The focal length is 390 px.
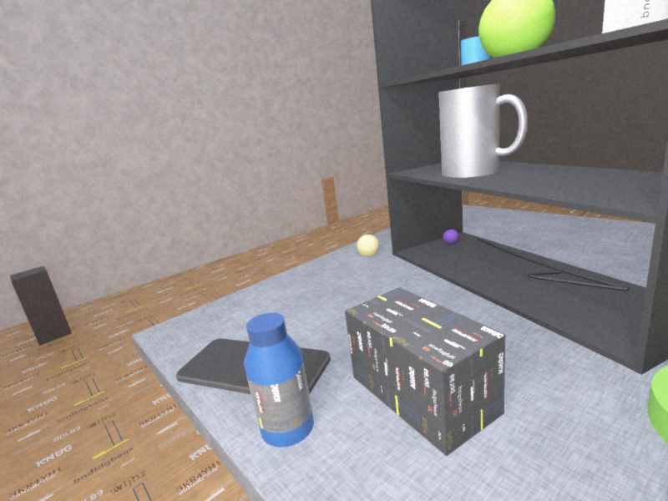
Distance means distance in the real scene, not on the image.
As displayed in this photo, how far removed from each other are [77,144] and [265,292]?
2.466 metres

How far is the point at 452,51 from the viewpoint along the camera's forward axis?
25.09 inches

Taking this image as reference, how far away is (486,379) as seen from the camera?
0.981 feet

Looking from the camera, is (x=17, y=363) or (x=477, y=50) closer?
(x=477, y=50)

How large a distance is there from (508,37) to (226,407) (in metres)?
0.499

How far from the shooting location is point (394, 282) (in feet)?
1.933

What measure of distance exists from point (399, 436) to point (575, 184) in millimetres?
320

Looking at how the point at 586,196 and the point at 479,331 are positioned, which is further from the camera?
the point at 586,196

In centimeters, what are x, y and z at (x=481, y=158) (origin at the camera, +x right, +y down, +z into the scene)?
(19.6, -12.3, 52.5)

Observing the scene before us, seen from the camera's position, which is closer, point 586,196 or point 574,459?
point 574,459

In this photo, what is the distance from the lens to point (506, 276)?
545mm

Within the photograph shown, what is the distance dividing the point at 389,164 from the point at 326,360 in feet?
1.165

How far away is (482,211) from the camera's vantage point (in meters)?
0.875

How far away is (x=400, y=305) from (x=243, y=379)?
17.7 centimetres

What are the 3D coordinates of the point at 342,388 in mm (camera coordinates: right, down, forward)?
(8, 133, 381)

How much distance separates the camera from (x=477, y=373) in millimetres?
291

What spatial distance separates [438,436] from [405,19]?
22.35 inches

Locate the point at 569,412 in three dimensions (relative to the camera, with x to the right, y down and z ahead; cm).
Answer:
(19.0, 13.0, 31.8)

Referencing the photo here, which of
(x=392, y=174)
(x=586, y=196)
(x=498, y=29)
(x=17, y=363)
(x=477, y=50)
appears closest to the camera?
(x=586, y=196)

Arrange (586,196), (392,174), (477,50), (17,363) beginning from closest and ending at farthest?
(586,196)
(477,50)
(392,174)
(17,363)

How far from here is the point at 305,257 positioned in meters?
2.916

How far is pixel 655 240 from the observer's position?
0.309m

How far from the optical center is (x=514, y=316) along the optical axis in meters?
0.461
